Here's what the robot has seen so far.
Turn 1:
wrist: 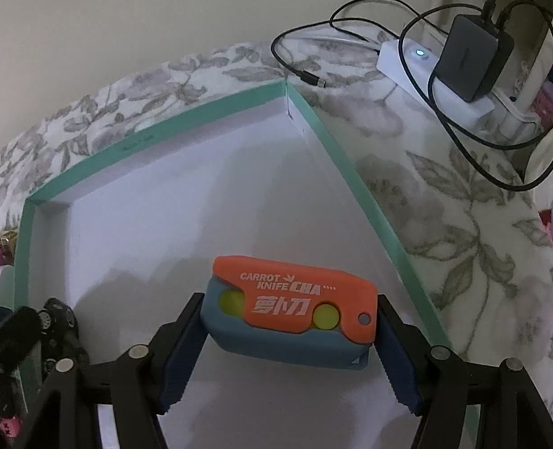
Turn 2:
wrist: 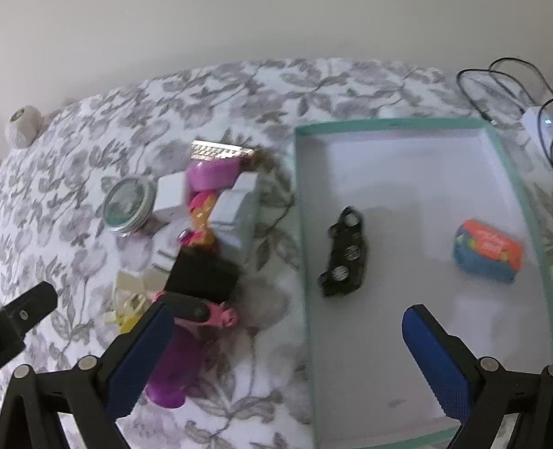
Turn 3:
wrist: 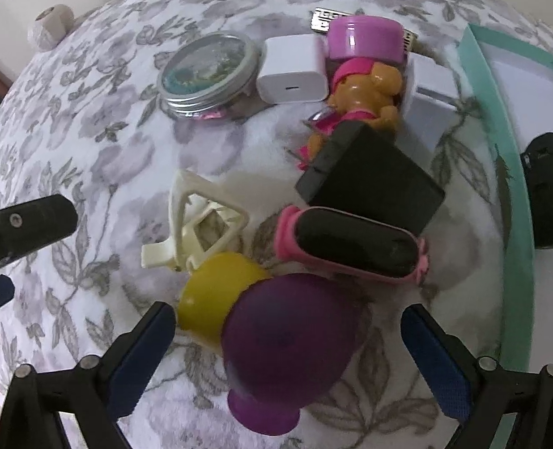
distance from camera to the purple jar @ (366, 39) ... 12.5 centimeters
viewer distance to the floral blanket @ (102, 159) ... 18.8 centimeters
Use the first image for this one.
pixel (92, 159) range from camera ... 16.4 centimeters
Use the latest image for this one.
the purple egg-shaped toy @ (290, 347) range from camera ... 7.9 centimeters
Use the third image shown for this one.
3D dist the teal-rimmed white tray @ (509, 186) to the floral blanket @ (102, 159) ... 28.0 centimeters
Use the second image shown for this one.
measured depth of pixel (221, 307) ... 19.6 centimeters
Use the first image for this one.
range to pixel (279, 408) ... 11.1 centimeters
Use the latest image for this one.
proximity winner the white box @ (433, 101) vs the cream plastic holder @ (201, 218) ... the white box
